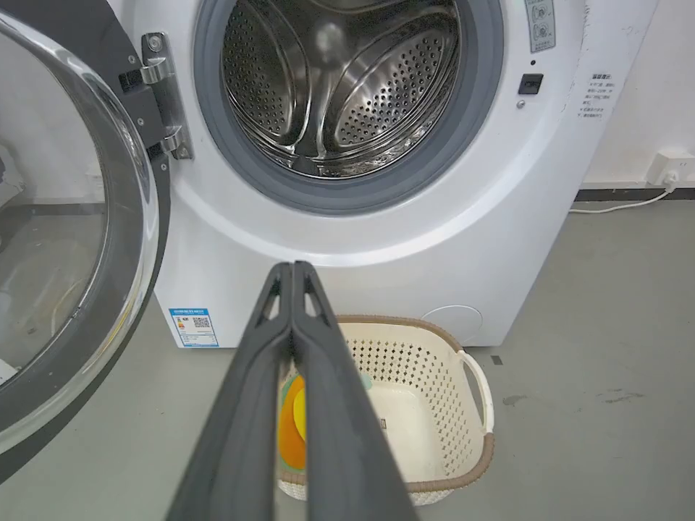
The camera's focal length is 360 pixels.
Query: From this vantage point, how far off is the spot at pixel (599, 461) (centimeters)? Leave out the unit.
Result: 57
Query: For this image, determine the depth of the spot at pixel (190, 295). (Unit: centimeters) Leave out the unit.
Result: 55
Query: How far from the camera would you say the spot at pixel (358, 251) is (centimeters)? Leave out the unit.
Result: 54
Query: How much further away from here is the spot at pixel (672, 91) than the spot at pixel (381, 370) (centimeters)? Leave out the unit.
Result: 32
